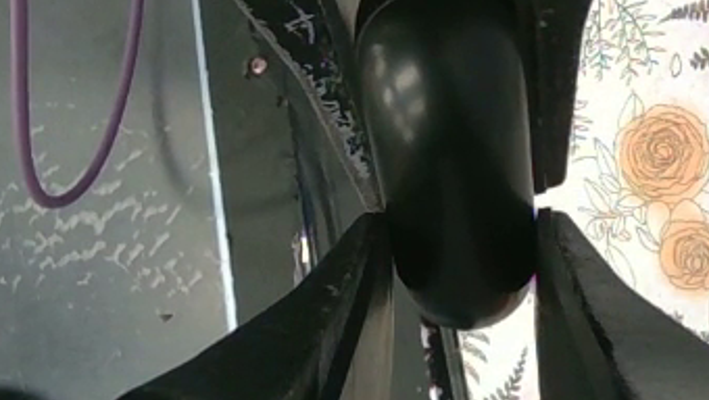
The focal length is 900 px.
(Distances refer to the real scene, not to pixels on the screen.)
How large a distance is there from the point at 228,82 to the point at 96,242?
0.15m

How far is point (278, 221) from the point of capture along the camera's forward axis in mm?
484

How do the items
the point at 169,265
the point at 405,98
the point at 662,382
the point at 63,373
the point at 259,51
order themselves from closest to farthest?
the point at 662,382 < the point at 405,98 < the point at 259,51 < the point at 169,265 < the point at 63,373

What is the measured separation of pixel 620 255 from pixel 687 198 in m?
0.04

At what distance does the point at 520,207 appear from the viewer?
0.446ft

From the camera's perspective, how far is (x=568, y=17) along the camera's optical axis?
0.13 m

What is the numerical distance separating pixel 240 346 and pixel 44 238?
576 mm

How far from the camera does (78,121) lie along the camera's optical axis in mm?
621

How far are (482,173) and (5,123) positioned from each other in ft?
2.03

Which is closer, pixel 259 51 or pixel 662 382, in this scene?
pixel 662 382

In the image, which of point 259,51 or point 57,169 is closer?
point 259,51

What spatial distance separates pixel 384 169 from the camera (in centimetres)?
13.6

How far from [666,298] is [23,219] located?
1.533 feet

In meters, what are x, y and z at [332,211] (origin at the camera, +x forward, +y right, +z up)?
(0.463, -0.010, -0.005)

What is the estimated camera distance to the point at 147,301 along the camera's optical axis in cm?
55.4

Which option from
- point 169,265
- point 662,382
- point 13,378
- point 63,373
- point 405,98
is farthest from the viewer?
point 13,378

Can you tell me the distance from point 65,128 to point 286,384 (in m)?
0.58

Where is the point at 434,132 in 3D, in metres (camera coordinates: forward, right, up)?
(0.127, 0.012, 0.010)

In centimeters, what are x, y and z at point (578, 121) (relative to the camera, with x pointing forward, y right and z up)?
(37.4, 9.6, 3.3)

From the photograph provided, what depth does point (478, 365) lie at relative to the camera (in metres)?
0.40

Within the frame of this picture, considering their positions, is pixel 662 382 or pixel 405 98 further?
pixel 405 98

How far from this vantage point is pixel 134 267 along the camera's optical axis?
1.855ft

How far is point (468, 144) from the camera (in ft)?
0.42
